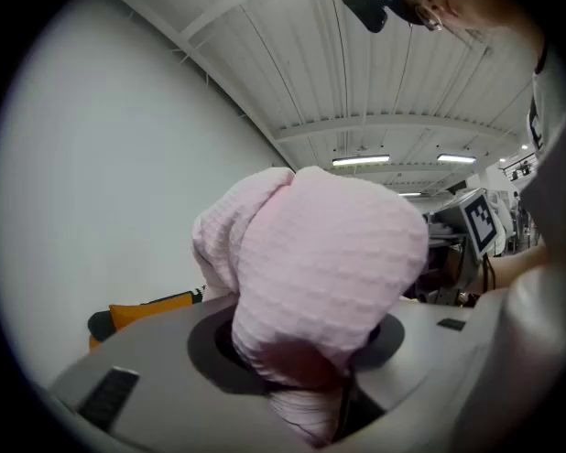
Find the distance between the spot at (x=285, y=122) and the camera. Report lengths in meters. 1.932 m
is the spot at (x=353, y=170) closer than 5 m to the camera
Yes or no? yes
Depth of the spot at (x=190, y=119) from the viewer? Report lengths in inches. 39.7 in
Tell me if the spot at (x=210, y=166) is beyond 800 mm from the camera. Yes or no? yes
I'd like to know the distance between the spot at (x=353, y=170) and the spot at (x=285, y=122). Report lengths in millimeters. 2261 mm
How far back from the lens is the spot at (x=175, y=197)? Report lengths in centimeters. 100.7 cm
